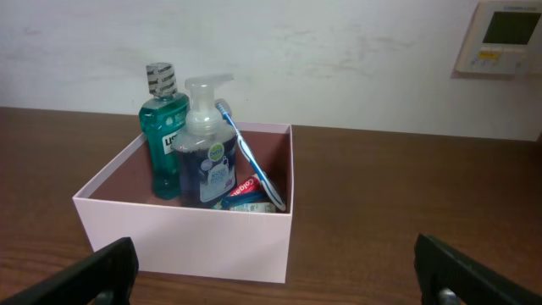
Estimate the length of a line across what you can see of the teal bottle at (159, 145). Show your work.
Real span ≈ 17.4 cm
Edges: (155, 194), (168, 63)
Span in the image = sqrt((168 - 155)^2 + (194 - 63)^2) = 132 px
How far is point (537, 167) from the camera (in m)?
0.506
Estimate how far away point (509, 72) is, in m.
0.534
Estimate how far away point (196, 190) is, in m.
0.340
